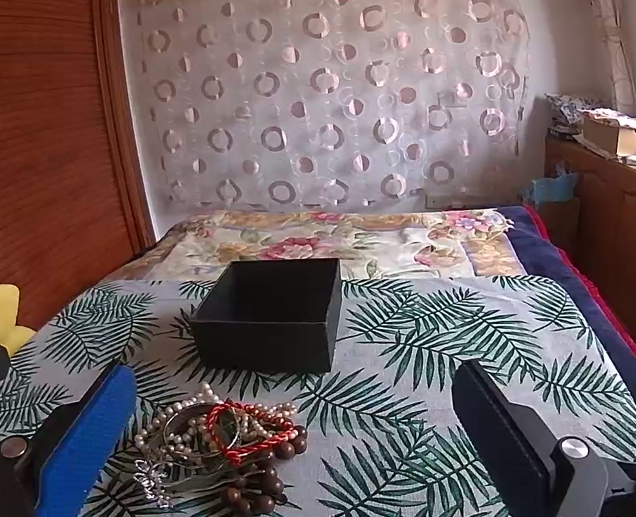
Query: depth from camera for the point at (366, 21)
Result: 5.9 feet
Query: How far from the camera would you say the point at (492, 236) is?
Result: 4.1 feet
Query: what is distance of the point at (240, 64) to the camera
Result: 6.5 feet
Query: Can you tell how far the point at (85, 247) is from the camera?
Result: 3.8 feet
